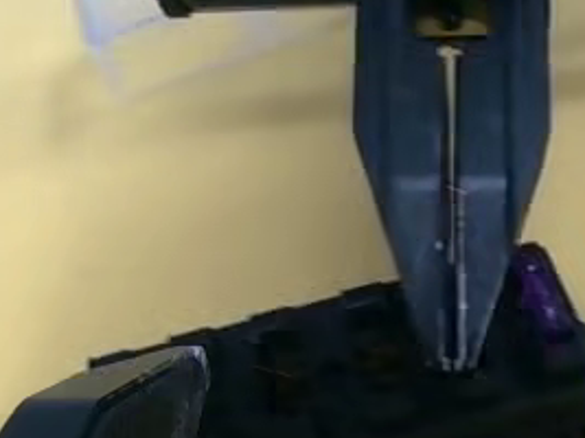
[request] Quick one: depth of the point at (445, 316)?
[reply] 13.4 centimeters
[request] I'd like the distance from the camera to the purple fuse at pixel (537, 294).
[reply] 13.7 centimeters
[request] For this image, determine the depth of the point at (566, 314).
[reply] 13.4 centimeters
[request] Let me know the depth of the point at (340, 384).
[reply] 14.0 centimeters
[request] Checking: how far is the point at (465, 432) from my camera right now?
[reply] 13.1 centimeters
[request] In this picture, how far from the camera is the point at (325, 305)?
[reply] 14.9 centimeters
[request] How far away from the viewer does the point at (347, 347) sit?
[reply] 14.3 centimeters
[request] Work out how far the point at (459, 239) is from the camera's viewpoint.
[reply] 13.5 centimeters
